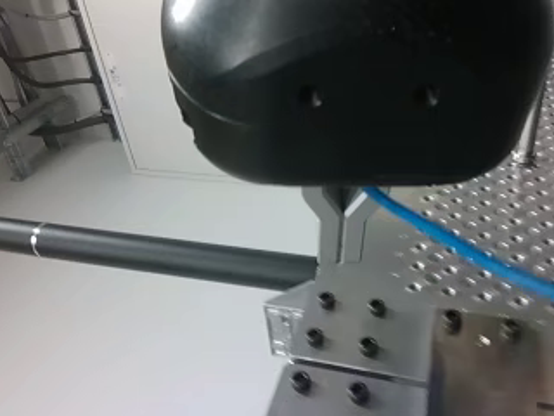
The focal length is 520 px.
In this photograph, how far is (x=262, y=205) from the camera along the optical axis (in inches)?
64.64

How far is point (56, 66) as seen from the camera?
1959 millimetres

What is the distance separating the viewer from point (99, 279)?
1471mm

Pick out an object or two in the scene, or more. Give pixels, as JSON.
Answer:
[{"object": "cable", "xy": [515, 278]}]

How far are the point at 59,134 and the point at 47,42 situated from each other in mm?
355

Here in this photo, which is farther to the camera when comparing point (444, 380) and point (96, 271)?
point (96, 271)

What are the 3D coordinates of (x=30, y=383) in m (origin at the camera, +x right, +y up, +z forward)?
(-0.556, -0.397, 1.206)

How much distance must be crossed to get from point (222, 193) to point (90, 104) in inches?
27.74

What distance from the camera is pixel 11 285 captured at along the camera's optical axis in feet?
4.91

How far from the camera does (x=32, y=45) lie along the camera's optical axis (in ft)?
6.30

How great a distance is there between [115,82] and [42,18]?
0.40 metres

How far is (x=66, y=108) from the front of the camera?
2.05 metres

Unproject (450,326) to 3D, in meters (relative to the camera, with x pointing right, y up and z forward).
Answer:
(0.096, -0.065, 0.284)

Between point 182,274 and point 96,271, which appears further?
point 96,271

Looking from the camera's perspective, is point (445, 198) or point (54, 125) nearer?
point (445, 198)

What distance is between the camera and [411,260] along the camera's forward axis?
13.37 inches

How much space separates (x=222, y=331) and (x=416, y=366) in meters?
1.04

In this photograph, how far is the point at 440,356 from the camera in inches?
10.65
